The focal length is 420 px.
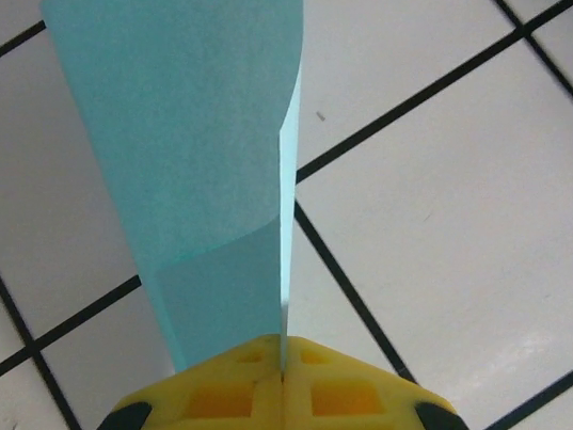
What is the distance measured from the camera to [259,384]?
0.232ft

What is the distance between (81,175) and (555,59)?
168 millimetres

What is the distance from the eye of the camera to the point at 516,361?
0.444 feet

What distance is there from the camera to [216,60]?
0.145 m

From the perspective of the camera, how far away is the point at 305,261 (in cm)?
13.9

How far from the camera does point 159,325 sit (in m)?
0.139

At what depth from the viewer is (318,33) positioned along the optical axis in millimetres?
148

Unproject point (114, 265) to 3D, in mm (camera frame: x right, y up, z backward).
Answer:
(-58, -17, -141)

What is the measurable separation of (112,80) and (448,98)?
117 millimetres

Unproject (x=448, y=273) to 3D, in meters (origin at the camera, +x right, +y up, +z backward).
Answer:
(0.052, -0.019, -0.139)

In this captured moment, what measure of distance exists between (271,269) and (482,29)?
110 mm

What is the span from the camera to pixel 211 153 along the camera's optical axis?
0.467 feet

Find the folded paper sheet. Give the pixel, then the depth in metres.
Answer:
(189, 138), 0.143 metres

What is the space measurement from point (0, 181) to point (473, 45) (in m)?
0.173

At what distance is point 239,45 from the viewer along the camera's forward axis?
0.477 feet
